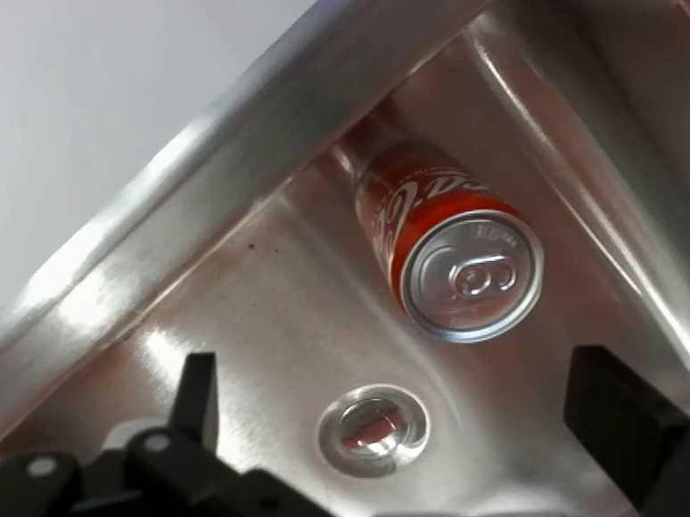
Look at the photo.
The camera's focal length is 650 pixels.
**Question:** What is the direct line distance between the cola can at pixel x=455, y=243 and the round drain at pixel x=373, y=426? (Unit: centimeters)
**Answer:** approx. 19 centimeters

